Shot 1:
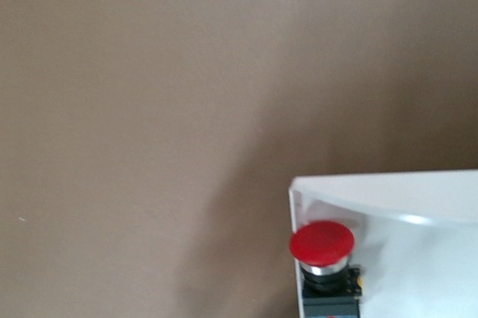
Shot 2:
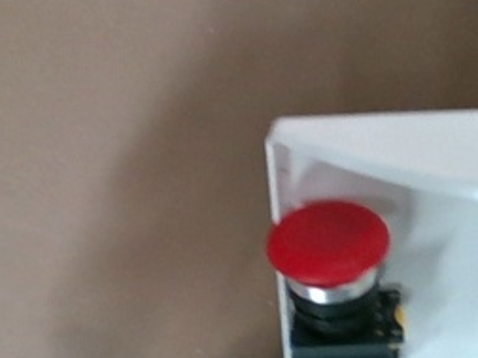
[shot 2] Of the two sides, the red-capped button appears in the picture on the right.
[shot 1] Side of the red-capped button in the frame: right.
